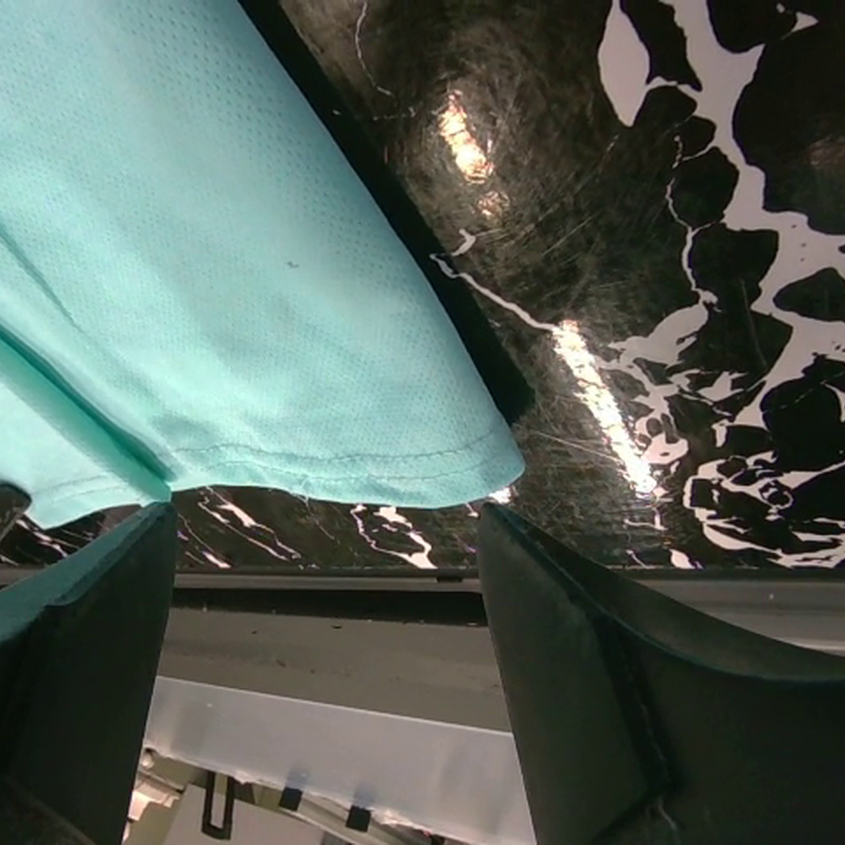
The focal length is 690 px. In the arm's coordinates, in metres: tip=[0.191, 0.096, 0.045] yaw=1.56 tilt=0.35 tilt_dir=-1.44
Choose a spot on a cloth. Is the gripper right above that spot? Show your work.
Cloth: pixel (69, 233)
Where the gripper would land: (363, 426)
Error right in the image ≈ -0.074 m
Error up in the image ≈ 0.033 m
Image right, in the arm's axes = (cos(yaw), sin(yaw)) = (cos(1.56), sin(1.56)) = (0.011, 1.000)
Image up, in the arm's axes = (-sin(yaw), cos(yaw)) = (-1.000, 0.011)
Move = error right × image right + error up × image up = -0.074 × (0.011, 1.000) + 0.033 × (-1.000, 0.011) = (-0.034, -0.074) m
Goal = tip + move = (0.191, 0.096) + (-0.034, -0.074) = (0.157, 0.022) m
Distance to move = √((-0.034)² + (-0.074)²) = 0.081 m
Lined up (within 0.02 m)? 0.081 ≥ 0.02, so no
